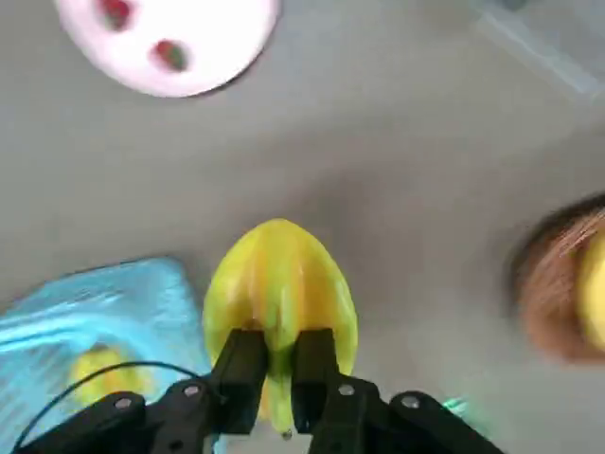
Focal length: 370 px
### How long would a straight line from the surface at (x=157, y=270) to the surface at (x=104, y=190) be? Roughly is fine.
11 cm

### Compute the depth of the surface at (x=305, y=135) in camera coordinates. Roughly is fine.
42 cm

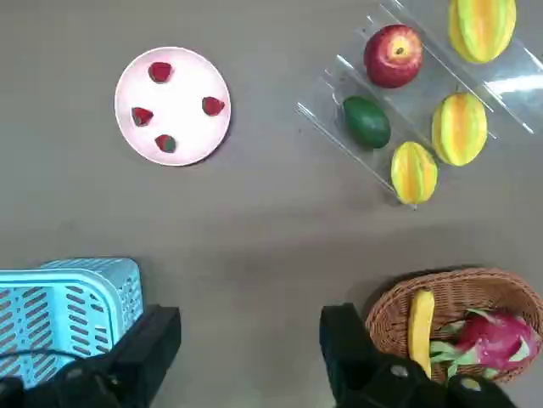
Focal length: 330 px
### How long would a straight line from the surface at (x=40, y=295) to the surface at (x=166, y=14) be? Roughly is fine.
55 cm

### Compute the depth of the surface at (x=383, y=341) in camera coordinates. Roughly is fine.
65 cm

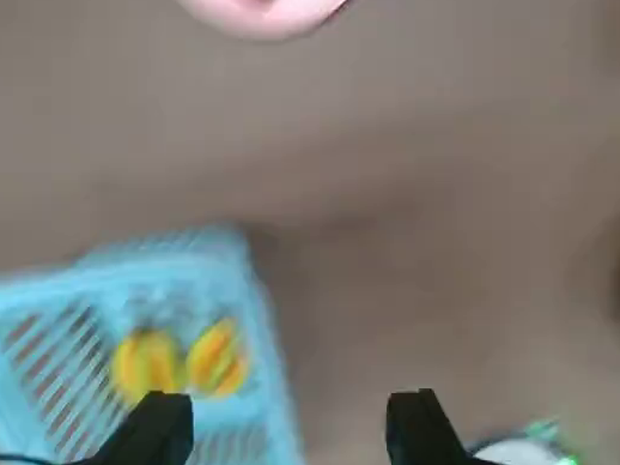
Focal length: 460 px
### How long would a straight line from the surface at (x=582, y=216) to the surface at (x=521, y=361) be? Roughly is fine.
20 cm

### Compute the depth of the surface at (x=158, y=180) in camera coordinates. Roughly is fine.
48 cm

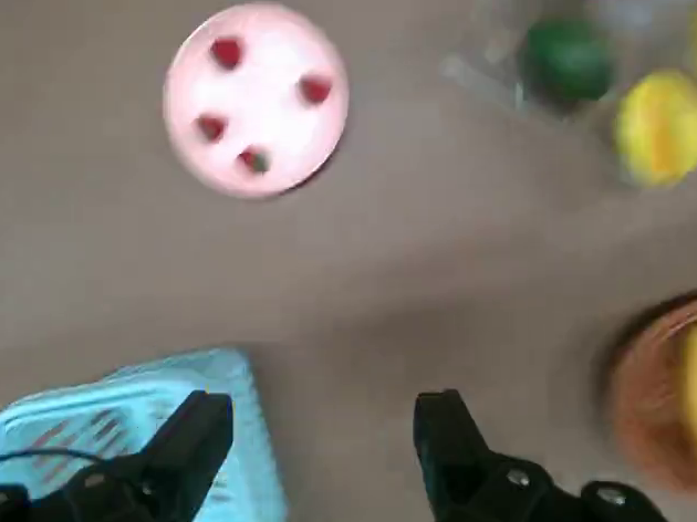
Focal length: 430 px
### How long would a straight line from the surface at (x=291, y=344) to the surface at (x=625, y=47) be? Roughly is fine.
52 cm

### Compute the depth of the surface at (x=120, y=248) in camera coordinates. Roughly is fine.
53 cm

